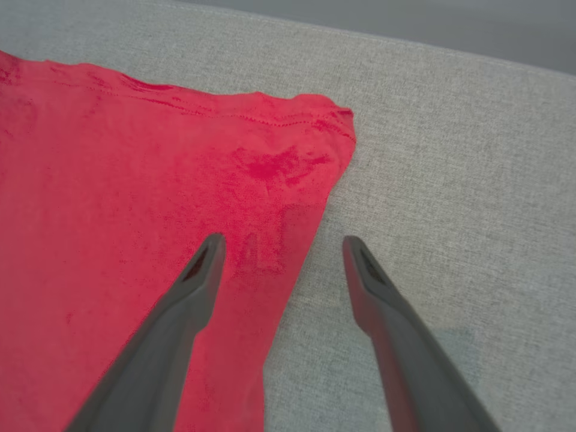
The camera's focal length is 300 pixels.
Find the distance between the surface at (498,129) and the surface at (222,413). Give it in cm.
22.1

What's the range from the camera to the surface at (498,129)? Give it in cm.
17.1

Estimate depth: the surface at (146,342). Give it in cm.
6.4

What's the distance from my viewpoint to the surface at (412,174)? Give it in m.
0.169

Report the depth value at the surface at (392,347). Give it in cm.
6.9

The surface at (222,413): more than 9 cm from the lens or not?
Yep

